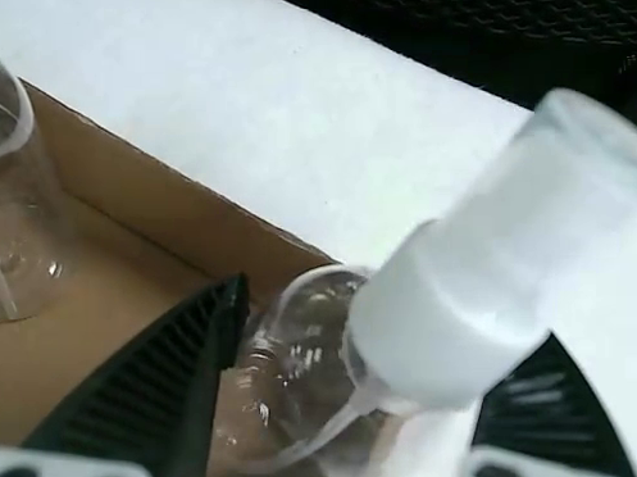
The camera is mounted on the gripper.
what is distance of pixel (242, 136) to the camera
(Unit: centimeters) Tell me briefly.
Depth: 22.8 cm.
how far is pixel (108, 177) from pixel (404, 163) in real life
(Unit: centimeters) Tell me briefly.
About 11.8 cm.
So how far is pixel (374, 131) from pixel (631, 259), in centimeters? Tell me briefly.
It comes to 11.5 cm.
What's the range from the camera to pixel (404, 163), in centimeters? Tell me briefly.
That's 23.9 cm.
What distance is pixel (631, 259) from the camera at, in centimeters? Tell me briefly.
It's about 24.4 cm away.
